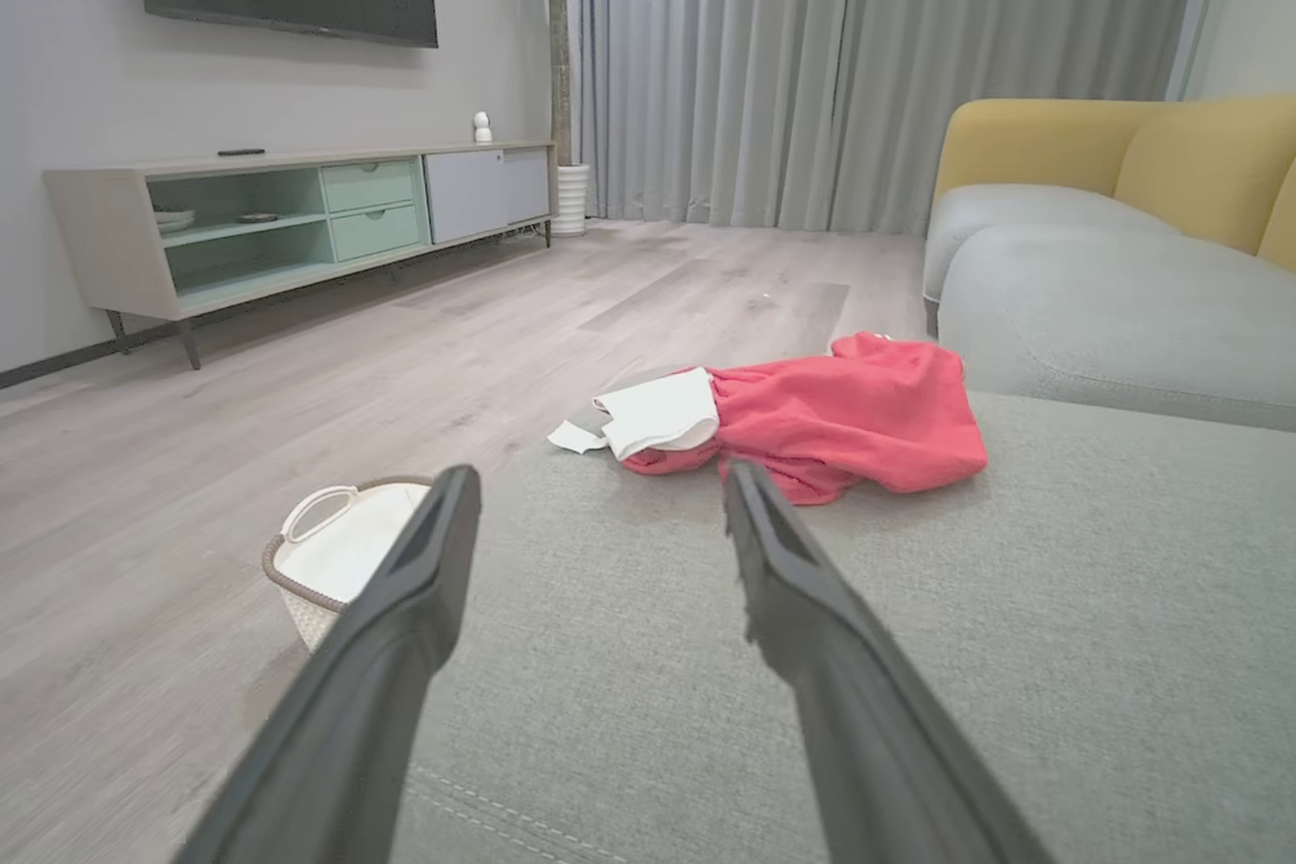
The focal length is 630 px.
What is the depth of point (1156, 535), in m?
0.319
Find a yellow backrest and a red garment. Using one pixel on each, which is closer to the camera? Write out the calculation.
Yellow backrest: pixel (1214, 150), depth ≈ 154.5 cm
Red garment: pixel (847, 417), depth ≈ 36.9 cm
Comparison: 36.9 < 154.5
Answer: red garment
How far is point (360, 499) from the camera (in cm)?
82.8
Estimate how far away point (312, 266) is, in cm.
200.2
